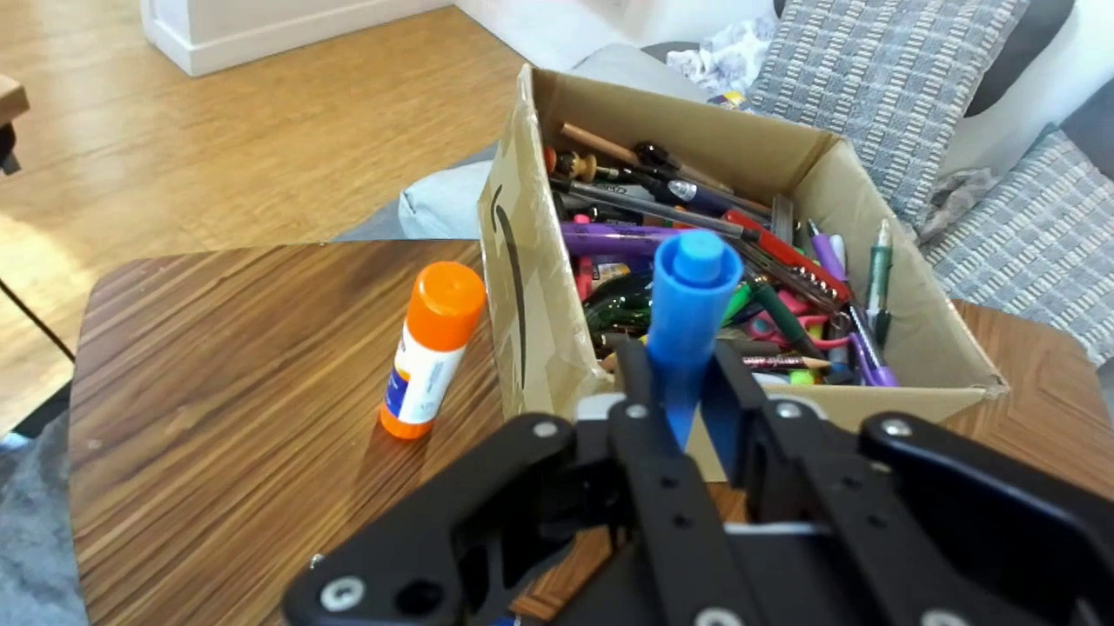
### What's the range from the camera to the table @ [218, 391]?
29 cm

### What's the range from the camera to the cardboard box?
28 cm

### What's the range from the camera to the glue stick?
26 cm

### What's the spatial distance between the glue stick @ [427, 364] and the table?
11 cm

